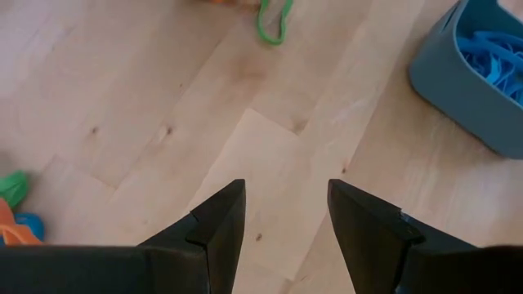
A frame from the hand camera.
In the picture from the camera on the wrist, what's the up/down difference between the blue basket at [447, 82] and the gripper's direction line?
1.4 in up
the depth at the blue basket at [447, 82]?
7.9 in
Estimate the left/right move needed to align the gripper with the blue basket at [447, 82].
5.2 in right
